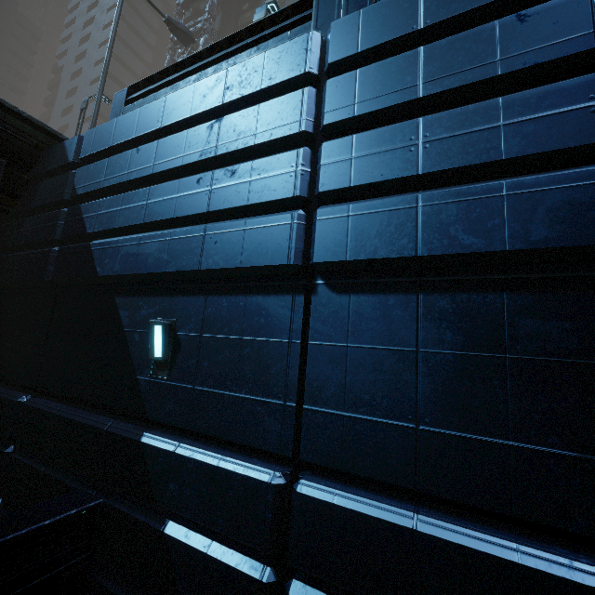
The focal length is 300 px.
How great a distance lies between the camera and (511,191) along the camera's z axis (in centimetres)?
278

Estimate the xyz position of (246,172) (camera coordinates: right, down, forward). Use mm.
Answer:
(-739, -1824, 4340)

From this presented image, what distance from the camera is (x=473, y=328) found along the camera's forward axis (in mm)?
2891

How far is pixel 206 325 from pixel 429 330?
9.87ft

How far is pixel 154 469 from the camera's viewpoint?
404cm

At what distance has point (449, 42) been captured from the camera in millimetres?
3336

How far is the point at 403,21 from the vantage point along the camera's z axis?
3.65 m

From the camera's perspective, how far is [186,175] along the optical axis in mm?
5191

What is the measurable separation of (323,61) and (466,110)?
96.4 inches

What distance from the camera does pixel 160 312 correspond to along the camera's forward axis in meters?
4.89

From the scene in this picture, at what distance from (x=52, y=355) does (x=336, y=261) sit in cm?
626

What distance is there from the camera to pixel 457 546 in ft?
8.07

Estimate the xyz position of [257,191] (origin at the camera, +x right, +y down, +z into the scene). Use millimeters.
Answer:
(-554, -1480, 4172)

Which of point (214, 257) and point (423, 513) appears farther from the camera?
point (214, 257)

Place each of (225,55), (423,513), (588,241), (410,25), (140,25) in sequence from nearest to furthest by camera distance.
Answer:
(588,241), (423,513), (410,25), (225,55), (140,25)

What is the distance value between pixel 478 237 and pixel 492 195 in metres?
0.43

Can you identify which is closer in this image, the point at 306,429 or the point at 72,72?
the point at 306,429

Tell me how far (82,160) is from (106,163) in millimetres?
1138

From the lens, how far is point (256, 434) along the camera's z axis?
3705 mm

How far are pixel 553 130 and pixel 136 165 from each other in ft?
20.5

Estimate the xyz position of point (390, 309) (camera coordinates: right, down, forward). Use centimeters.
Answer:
(102, 13, 328)

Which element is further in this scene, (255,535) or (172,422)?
(172,422)

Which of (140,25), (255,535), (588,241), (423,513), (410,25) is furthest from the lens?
(140,25)
